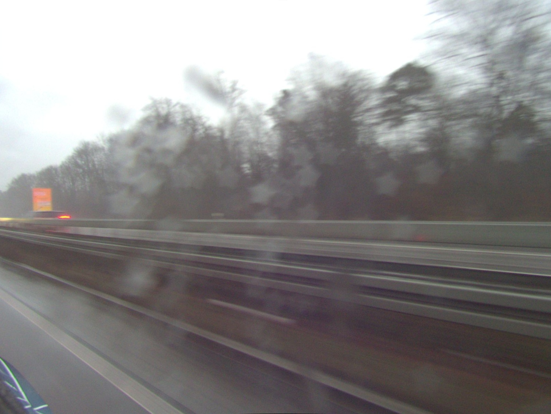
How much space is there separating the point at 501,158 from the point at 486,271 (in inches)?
1193

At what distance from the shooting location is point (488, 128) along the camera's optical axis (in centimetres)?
2806

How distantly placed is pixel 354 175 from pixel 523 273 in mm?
35040

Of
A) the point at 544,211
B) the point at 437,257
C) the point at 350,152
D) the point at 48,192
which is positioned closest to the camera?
the point at 544,211

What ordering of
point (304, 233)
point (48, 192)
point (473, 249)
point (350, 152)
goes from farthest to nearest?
point (48, 192), point (350, 152), point (304, 233), point (473, 249)

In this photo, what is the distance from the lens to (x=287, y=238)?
14.3 feet

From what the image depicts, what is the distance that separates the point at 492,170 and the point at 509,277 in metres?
30.4

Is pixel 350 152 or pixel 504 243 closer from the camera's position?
pixel 504 243

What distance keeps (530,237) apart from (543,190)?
0.38m

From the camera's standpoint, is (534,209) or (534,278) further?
(534,278)

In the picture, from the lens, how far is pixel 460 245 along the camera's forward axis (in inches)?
118

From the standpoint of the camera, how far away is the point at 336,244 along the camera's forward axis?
12.6 feet

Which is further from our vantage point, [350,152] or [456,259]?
[350,152]

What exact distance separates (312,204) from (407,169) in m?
29.3

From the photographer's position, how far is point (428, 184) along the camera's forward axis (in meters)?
30.5

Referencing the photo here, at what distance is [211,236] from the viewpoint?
5329mm

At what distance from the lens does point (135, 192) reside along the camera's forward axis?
65899 mm

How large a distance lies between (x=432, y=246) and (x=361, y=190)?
869mm

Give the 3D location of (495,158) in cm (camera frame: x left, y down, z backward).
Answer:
(-1855, -395, -2842)

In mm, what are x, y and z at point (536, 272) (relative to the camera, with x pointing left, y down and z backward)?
(-2404, 588, -3091)

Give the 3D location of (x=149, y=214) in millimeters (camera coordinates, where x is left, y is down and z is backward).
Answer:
(24519, 1466, -68044)

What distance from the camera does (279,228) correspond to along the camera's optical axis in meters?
4.44

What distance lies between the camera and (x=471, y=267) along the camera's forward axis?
3.38 m
